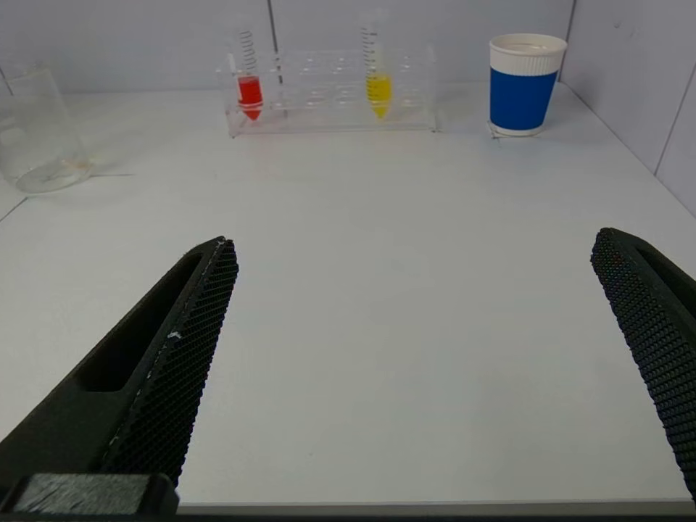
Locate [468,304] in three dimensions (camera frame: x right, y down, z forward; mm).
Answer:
(81, 29, 312)

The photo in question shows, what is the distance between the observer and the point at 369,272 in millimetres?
345

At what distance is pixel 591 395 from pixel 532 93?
338mm

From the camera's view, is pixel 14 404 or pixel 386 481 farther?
pixel 14 404

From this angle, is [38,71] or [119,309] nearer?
[119,309]

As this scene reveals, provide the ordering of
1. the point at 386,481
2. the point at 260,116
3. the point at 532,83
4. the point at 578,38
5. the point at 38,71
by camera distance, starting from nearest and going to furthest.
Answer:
the point at 386,481
the point at 38,71
the point at 532,83
the point at 260,116
the point at 578,38

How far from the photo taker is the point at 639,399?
244mm

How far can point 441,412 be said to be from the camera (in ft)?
0.815

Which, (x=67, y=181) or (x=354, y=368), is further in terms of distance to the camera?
(x=67, y=181)

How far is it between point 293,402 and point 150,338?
0.586ft

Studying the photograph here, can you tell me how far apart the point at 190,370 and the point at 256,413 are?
176 mm

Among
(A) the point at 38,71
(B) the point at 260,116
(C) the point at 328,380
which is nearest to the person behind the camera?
(C) the point at 328,380

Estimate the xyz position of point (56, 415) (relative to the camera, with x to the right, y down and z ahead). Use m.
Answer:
(-0.044, 0.023, 0.073)

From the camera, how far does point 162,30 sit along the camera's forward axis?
65.8 centimetres

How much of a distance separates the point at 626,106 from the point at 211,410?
49.5 cm

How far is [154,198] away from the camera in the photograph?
45.4cm

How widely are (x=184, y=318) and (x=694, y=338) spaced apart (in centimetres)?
9.6

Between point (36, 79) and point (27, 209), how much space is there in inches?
4.56

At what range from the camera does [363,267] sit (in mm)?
351

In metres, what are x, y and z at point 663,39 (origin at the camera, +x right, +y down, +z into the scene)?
(0.288, -0.203, 0.412)

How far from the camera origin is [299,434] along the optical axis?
24.5cm

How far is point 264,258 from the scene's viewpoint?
14.50 inches

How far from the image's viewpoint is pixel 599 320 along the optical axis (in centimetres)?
29.1
